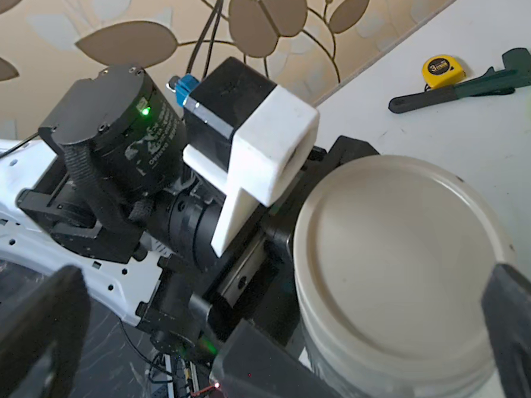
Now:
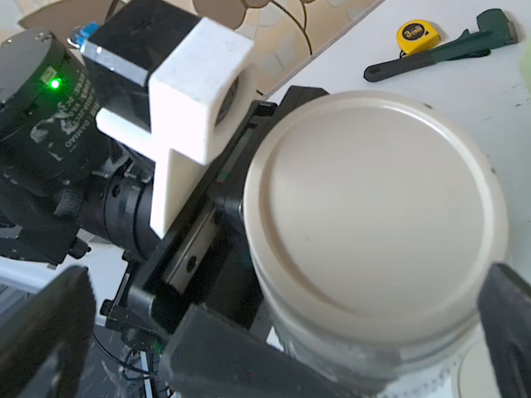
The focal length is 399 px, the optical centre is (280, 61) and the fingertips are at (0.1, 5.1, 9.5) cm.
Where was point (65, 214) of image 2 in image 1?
[137, 220]
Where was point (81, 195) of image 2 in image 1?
[151, 205]
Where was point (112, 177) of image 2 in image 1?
[179, 194]
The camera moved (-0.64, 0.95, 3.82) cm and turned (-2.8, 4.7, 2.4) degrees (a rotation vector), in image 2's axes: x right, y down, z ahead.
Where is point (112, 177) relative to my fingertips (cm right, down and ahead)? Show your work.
Match in image 1: (179, 194)
Lens distortion: small, but non-square pixels can throw off triangulation
Depth by eye ≈ 20.7 cm
Right of the camera ≈ -8.7 cm
Down from the camera ≈ 5.6 cm
Offset = (right, down, depth) - fingertips = (-8.7, 5.6, 20.7) - (0.1, 5.1, 9.5) = (-8.8, 0.5, 11.2) cm
Would closing now pinch that exact spot? no
